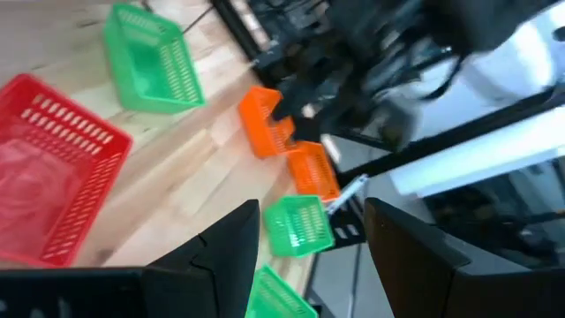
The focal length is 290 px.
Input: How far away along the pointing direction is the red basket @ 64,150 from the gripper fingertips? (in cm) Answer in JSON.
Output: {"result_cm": 20.2}
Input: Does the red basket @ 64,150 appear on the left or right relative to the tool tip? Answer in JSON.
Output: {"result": "left"}
